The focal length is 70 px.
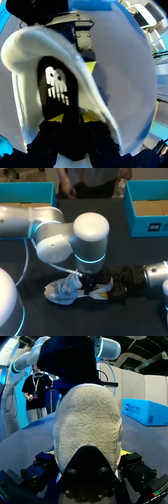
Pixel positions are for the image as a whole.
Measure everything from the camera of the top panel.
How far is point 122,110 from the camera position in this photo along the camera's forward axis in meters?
0.159

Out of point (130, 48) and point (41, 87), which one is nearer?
point (41, 87)

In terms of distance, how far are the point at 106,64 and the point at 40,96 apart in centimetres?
14.3

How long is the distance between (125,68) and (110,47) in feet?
0.198

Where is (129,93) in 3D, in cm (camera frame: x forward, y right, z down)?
(16.1, 11.5, 2.3)

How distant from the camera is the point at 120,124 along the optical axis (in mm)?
160

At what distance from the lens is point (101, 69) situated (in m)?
0.152

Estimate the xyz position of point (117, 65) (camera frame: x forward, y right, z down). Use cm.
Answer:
(15.6, 7.9, -4.2)

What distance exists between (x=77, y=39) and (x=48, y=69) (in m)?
0.060

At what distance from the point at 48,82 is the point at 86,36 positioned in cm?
8.6

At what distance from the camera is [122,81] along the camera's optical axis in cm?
15.8

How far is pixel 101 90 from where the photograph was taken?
152 mm

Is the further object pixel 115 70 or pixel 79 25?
pixel 115 70

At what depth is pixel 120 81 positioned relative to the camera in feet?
0.516

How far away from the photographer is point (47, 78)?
0.323 feet

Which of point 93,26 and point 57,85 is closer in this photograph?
point 57,85

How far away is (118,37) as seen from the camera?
15.8cm
